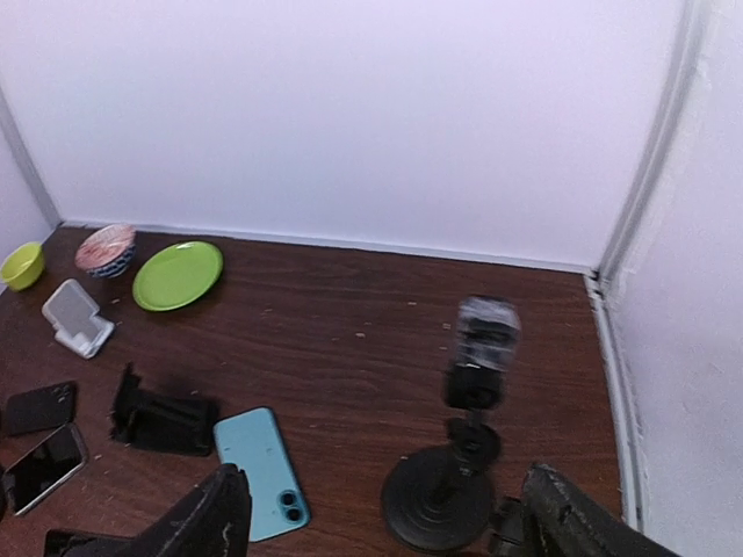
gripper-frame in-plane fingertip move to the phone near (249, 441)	143 mm left / 236 mm down
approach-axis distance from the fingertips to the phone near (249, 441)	222 mm
